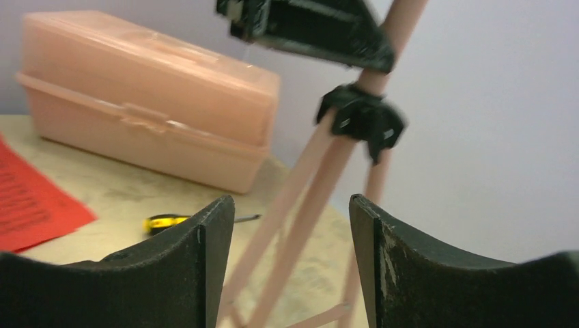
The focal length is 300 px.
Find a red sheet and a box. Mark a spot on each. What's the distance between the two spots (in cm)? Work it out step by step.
Red sheet: pixel (43, 214), depth ≈ 39.5 cm
Box: pixel (139, 98), depth ≈ 48.4 cm
Gap across the image ≈ 19.6 cm
Depth gap = 48.4 − 39.5 = 8.9 cm
Total distance = √(gap across the image² + depth gap²) = √(19.6² + 8.9²) = 21.5 cm
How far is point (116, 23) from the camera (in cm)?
54.6
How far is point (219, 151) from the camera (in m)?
0.523
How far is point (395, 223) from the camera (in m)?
0.101
